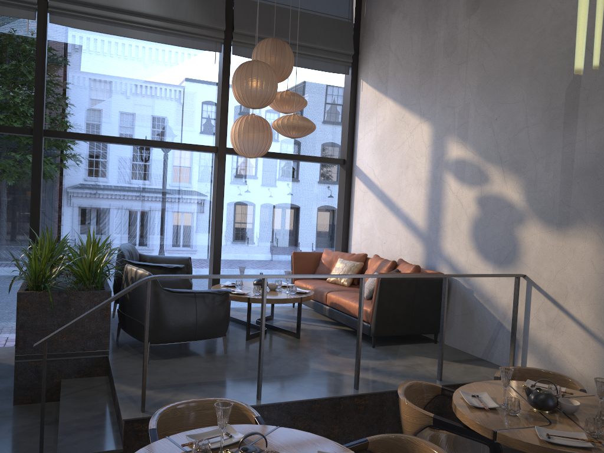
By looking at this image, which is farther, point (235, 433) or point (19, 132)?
point (19, 132)

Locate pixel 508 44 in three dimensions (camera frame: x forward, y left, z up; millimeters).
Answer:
(4745, -1876, 1651)

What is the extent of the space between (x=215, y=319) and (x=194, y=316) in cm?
20

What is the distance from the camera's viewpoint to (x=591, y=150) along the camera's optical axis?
394cm

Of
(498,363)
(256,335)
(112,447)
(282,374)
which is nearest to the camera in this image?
(112,447)

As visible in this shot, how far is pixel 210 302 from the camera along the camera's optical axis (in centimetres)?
445

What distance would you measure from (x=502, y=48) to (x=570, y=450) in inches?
141

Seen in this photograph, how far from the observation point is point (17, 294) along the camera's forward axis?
410 cm

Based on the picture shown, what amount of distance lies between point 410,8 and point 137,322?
15.3 feet

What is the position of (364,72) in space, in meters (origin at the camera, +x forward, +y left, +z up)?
(7.11, -0.85, 2.10)

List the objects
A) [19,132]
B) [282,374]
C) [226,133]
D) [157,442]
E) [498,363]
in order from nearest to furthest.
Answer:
[157,442] → [282,374] → [498,363] → [19,132] → [226,133]

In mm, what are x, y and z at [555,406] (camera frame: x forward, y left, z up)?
(3006, -1456, -1032)

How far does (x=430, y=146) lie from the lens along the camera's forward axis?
573cm

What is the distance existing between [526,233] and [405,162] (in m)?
1.99

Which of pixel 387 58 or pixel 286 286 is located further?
pixel 387 58

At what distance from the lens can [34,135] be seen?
570 cm

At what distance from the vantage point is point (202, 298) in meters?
4.41

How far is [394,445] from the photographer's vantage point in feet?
8.59

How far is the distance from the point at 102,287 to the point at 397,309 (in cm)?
276

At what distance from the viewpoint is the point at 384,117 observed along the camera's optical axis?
659 cm

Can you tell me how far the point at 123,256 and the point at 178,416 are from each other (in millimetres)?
2933

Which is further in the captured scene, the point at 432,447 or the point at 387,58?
the point at 387,58

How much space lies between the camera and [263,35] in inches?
261
